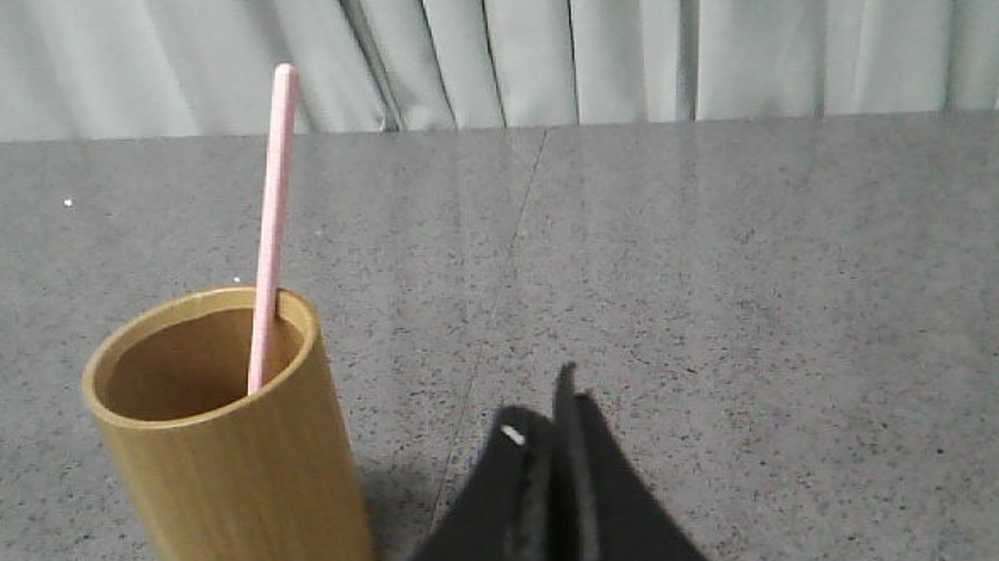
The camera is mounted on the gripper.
Question: Give the two-axis move, ignoring depth, that centers the gripper on the bamboo cylinder.
Answer: 10.6 cm left, 10.6 cm down

Question: Is the gripper going to be short of the bamboo cylinder even after moving 6.7 cm in the direction it points? Answer yes or no.
Answer: Yes

